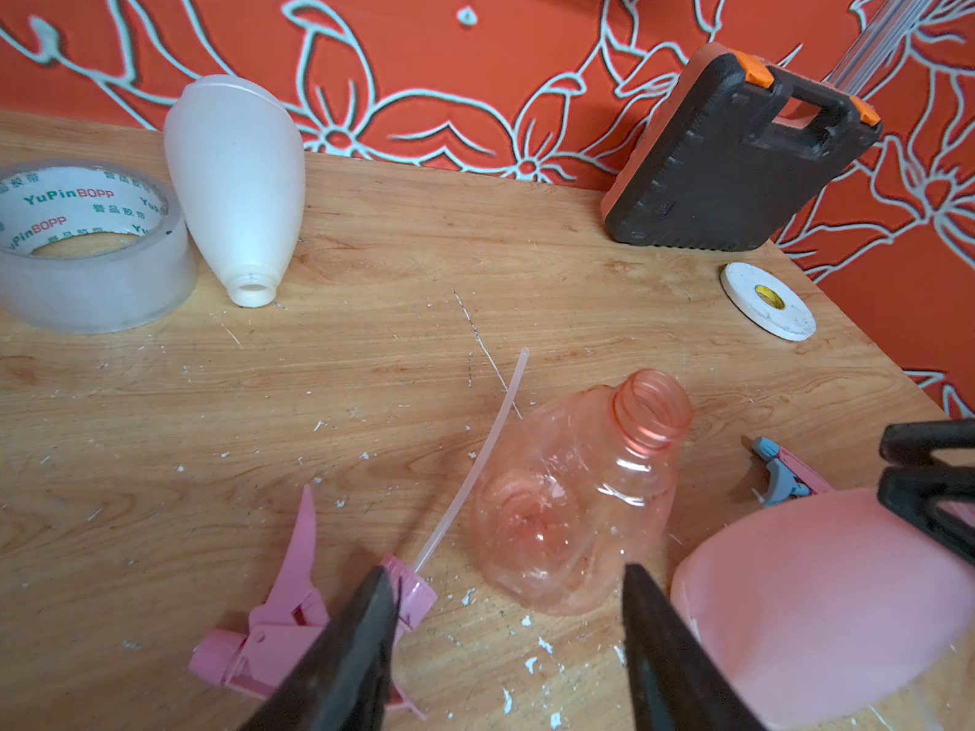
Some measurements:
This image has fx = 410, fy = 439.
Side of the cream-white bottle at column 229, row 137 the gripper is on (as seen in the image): right
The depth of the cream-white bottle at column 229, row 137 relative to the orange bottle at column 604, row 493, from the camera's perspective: farther.
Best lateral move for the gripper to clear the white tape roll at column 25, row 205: right.
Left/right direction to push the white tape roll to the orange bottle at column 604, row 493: right.
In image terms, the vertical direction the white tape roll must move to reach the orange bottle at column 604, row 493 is down.
